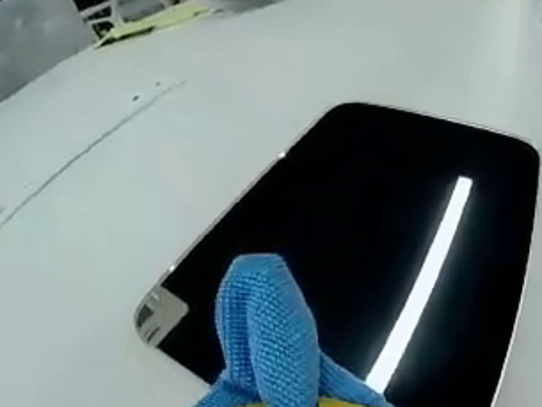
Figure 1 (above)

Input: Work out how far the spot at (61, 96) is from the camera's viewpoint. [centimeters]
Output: 53.4 cm
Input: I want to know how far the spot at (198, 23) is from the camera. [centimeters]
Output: 68.0 cm
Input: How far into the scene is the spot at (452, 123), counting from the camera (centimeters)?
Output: 24.4 cm
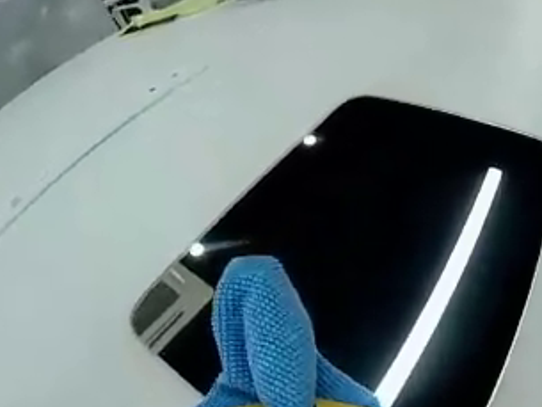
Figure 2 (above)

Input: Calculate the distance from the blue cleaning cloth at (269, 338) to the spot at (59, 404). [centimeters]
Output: 12.8 cm
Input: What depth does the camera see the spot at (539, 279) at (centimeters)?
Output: 13.8 cm
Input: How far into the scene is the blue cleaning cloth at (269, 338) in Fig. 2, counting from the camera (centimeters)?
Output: 11.0 cm
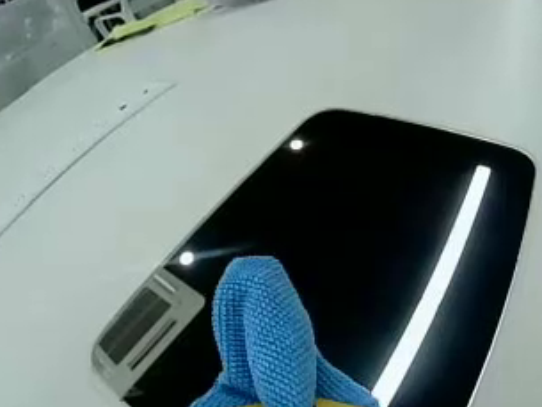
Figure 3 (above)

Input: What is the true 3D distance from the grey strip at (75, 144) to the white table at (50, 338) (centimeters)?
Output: 25.0 cm
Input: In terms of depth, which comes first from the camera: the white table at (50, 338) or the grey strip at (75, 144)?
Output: The white table
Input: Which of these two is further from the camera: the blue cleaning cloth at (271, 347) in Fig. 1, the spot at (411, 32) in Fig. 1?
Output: The spot at (411, 32) in Fig. 1
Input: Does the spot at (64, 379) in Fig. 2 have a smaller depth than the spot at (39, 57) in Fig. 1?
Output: Yes
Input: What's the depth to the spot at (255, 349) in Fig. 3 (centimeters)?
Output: 11.2 cm
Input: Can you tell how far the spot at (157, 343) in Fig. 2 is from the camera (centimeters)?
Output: 15.8 cm
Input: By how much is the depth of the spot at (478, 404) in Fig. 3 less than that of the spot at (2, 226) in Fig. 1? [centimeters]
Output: 16.6 cm
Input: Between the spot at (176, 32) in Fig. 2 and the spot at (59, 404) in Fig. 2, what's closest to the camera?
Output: The spot at (59, 404) in Fig. 2
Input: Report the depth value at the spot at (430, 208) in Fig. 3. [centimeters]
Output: 17.9 cm
